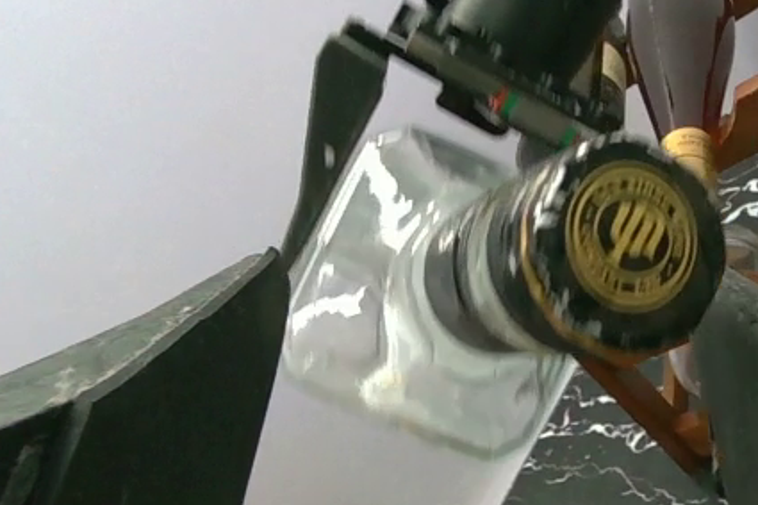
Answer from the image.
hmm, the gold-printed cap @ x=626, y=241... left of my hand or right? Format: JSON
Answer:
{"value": "right"}
